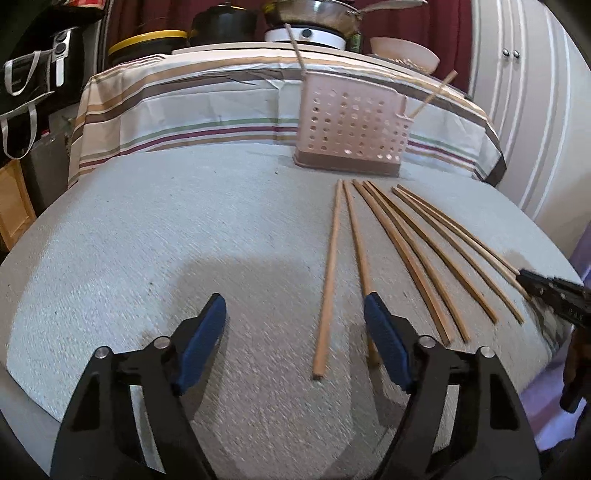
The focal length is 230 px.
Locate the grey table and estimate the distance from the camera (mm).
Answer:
(184, 229), 183 mm

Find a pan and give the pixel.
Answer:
[314, 14]

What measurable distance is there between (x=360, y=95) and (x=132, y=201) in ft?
1.066

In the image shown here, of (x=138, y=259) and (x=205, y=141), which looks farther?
(x=205, y=141)

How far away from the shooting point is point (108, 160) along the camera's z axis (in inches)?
13.36

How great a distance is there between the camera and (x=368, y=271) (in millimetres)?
165

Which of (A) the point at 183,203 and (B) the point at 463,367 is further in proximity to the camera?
(A) the point at 183,203

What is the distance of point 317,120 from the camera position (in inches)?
11.44

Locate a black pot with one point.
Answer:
(221,22)

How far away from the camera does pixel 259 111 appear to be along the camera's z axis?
0.453 m

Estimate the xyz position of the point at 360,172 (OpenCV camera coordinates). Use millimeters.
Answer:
(100, -103, 335)

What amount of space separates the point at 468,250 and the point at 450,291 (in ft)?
0.292

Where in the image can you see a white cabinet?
(524, 92)

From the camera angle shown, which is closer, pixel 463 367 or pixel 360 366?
pixel 463 367

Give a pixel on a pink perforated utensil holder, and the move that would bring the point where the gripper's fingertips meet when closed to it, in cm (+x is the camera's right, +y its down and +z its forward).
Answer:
(351, 122), offset (8.0, -20.2, 15.9)

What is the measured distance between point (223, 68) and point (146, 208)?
1.265ft

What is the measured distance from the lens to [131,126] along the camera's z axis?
0.412 metres

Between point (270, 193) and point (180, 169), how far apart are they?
0.155m

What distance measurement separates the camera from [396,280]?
0.524 feet

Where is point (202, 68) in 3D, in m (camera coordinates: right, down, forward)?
(-0.209, -0.384, 0.373)

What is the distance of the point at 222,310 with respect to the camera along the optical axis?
0.110m

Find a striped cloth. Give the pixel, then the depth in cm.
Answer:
(221,107), 43.9 cm

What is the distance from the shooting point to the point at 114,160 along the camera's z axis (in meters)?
0.338
